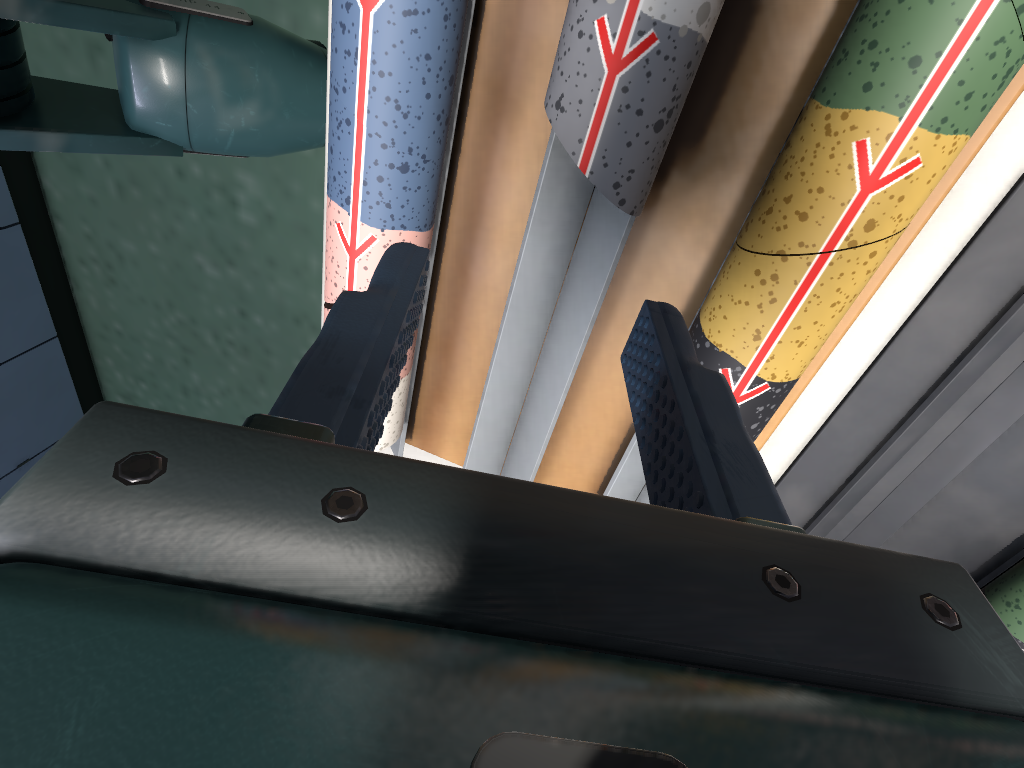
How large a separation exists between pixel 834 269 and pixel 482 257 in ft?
0.473

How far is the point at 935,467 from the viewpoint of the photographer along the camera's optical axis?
0.249 metres

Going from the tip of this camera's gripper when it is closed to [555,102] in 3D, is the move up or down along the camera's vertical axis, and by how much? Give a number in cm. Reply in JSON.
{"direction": "up", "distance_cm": 6.3}

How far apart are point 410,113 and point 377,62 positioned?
0.056ft

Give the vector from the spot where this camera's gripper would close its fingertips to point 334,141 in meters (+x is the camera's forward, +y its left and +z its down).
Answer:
(0.042, 0.067, -0.063)

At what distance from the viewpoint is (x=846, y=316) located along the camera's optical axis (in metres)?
0.220

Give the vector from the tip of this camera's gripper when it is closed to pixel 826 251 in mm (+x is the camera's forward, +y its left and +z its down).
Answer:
(11, -86, -17)

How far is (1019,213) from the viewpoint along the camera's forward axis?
0.630ft

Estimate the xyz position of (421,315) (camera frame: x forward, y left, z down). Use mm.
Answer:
(260, 42, -32)

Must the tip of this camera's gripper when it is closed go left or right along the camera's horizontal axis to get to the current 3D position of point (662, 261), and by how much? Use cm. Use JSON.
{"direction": "right", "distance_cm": 5.7}

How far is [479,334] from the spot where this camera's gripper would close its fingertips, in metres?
0.131

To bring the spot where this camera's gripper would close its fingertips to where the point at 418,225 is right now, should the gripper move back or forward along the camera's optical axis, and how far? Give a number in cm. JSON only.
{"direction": "forward", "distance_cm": 6.1}

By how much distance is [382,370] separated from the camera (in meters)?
0.099

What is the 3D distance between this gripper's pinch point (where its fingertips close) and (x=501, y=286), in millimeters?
113

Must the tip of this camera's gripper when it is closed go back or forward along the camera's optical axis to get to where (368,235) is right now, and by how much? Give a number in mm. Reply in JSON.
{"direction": "forward", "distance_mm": 56}

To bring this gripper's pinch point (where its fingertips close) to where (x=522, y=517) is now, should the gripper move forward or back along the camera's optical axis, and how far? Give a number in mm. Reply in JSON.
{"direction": "back", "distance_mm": 88}

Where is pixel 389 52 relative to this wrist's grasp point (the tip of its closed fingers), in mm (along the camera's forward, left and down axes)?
(19, 42, -80)

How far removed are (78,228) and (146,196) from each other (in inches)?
11.98

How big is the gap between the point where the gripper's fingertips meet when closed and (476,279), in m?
0.118

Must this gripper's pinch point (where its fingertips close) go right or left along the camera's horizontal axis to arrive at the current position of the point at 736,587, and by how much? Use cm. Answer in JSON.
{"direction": "right", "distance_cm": 2.0}
